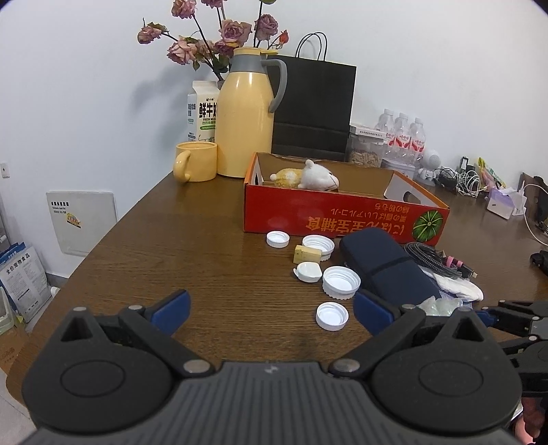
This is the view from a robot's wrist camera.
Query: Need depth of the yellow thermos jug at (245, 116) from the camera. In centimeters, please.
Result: 51.8 cm.
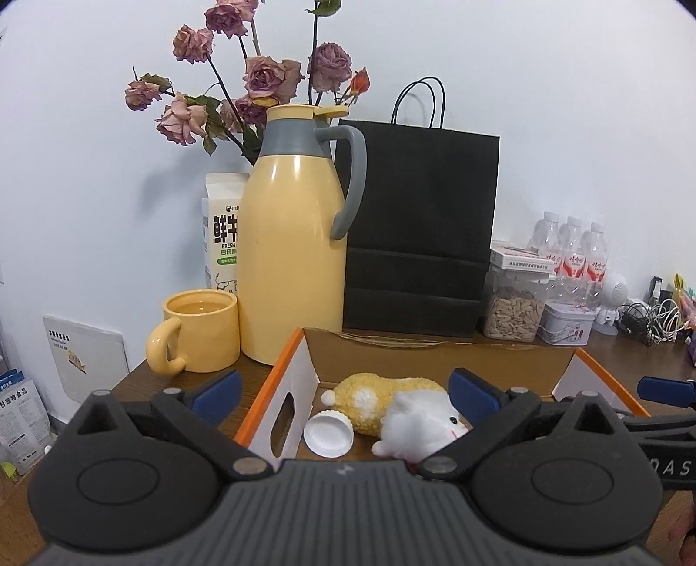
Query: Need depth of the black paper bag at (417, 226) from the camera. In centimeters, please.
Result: 47.6 cm.
